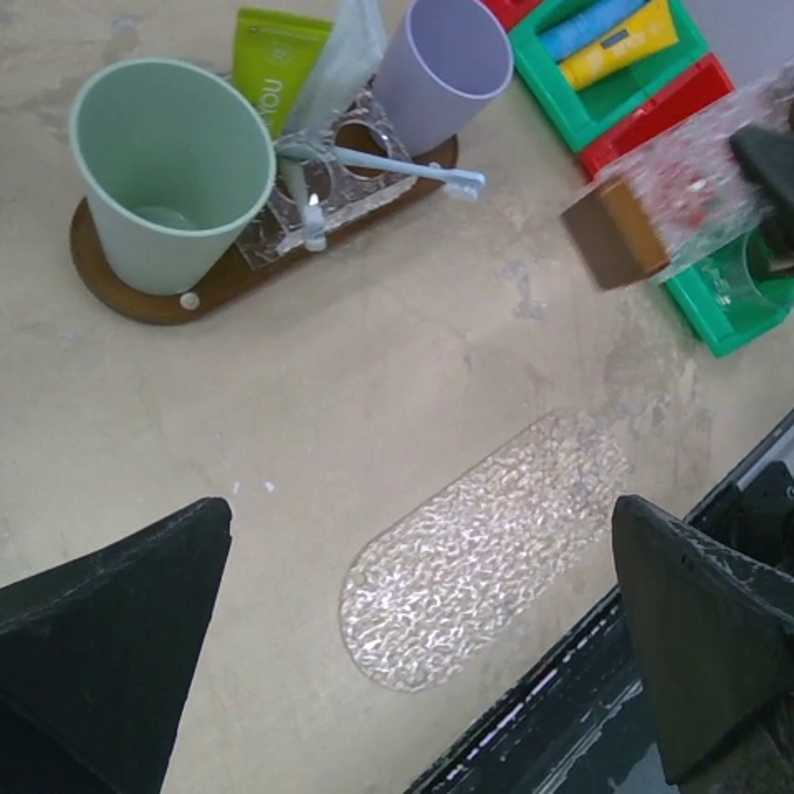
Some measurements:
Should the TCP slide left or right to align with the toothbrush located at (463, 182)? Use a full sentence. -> Horizontally, the toothbrush located at (463, 182) is offset from the gripper to the right.
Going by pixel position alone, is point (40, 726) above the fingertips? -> No.
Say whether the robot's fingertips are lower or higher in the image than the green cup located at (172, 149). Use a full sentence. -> The robot's fingertips are lower in the image.
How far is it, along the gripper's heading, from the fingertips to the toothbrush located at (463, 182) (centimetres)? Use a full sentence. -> In the pointing direction, the distance still to close between the jaws and the toothbrush located at (463, 182) is 26.4 cm.
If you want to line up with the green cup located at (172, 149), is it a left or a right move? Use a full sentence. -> The green cup located at (172, 149) lies to the gripper's left.
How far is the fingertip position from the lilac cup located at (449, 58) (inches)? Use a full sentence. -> The gap from the gripper tips to the lilac cup located at (449, 58) is around 16.0 in.
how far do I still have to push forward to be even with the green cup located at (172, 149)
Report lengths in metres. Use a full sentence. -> The fingertips would come level with the green cup located at (172, 149) after a forward move of 0.259 m.
